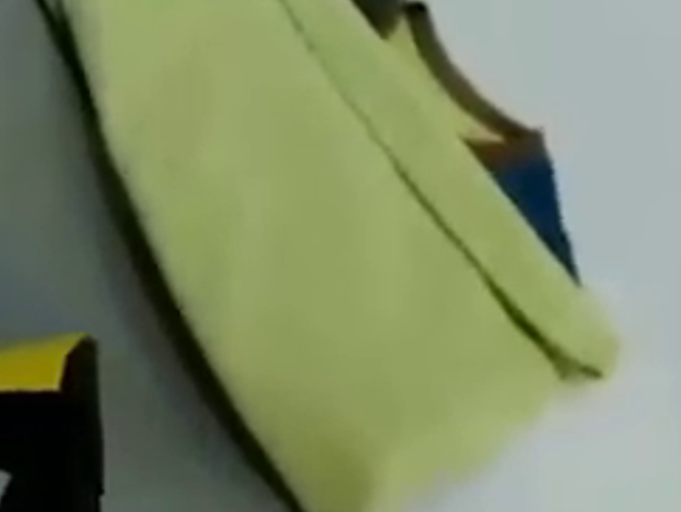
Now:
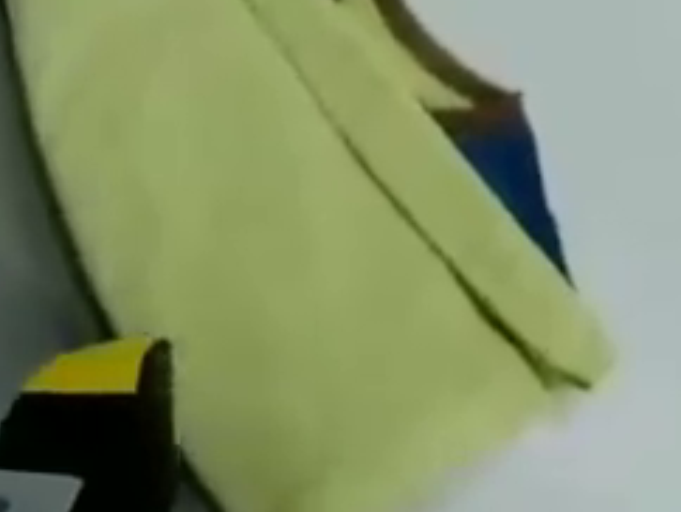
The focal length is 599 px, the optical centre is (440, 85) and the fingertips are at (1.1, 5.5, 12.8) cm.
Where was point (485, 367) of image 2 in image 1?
[511, 361]
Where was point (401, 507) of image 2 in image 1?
[437, 484]
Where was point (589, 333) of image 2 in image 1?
[600, 332]
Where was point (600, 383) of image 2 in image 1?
[609, 373]
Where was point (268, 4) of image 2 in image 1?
[323, 41]
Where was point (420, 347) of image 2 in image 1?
[459, 343]
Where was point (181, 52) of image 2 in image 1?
[246, 81]
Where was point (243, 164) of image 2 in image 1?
[305, 184]
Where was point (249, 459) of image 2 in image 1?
[309, 441]
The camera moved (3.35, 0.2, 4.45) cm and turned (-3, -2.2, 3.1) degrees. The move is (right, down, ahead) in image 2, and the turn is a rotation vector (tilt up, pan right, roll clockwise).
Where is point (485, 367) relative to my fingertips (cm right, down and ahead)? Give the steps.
Match in image 1: (511, 361)
Lens distortion: too large to triangulate
Estimated depth ≈ 22.4 cm
Right of the camera ≈ 1.8 cm
Down from the camera ≈ 11.5 cm
Offset = (right, down, depth) − fingertips = (1.8, 11.5, 22.4) − (1.1, 5.5, 12.8) = (0.7, 6.0, 9.6) cm
Between the fingers? no
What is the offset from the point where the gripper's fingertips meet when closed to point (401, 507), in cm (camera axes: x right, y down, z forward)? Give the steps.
Match in image 1: (437, 484)
Lens distortion: too large to triangulate
Estimated depth ≈ 18.6 cm
Right of the camera ≈ -1.5 cm
Down from the camera ≈ 16.1 cm
Offset = (right, down, depth) − fingertips = (-1.5, 16.1, 18.6) − (1.1, 5.5, 12.8) = (-2.6, 10.6, 5.8) cm
Between the fingers? no
